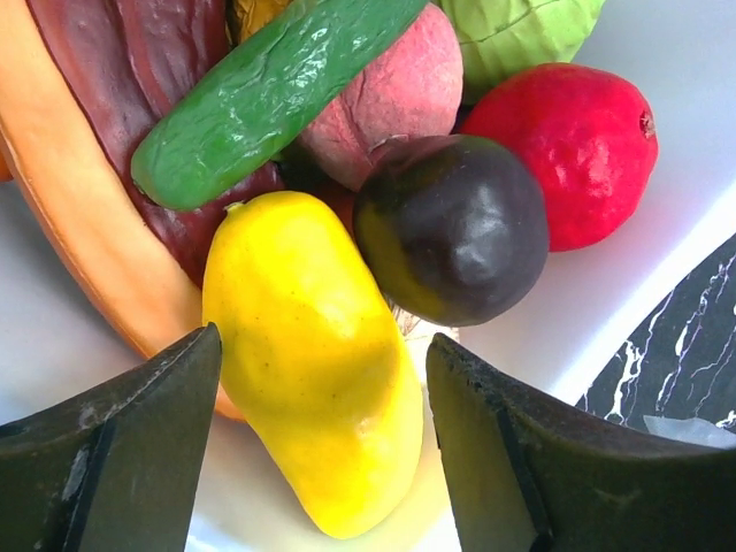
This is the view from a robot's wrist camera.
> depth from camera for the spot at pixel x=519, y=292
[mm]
157 mm
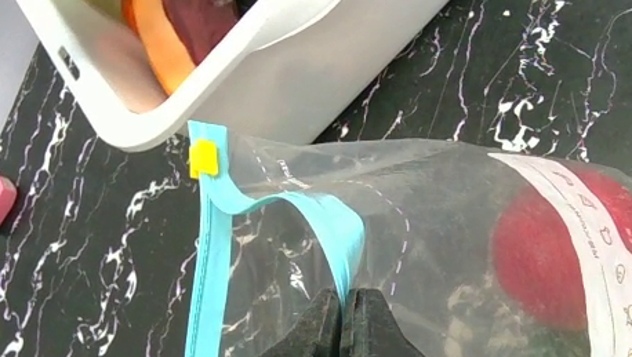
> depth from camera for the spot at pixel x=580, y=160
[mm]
352 mm
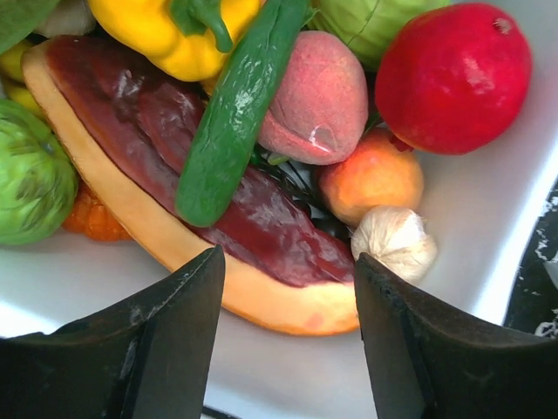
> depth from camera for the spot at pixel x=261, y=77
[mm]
181 mm
